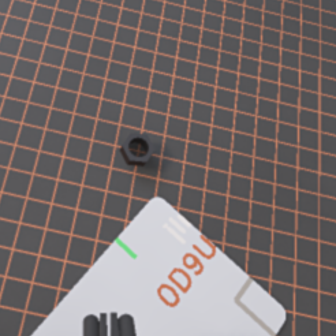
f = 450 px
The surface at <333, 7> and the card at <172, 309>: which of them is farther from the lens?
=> The surface at <333, 7>
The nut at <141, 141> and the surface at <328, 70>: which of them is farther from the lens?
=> The surface at <328, 70>
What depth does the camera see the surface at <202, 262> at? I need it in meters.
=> 0.145 m
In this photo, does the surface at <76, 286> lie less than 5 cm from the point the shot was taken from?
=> Nope
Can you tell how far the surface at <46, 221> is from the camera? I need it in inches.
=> 5.3 in
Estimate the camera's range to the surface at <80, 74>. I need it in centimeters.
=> 15.4 cm
